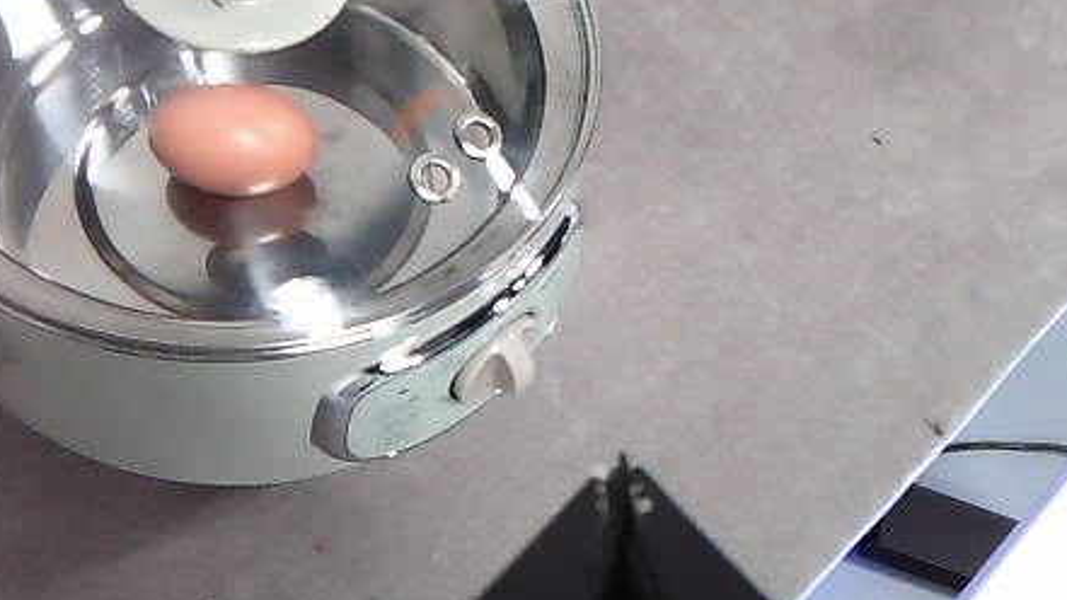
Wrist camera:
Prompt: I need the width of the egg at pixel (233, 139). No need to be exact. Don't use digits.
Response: thirty-six millimetres

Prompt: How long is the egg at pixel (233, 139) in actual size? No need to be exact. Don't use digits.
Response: fifty-one millimetres

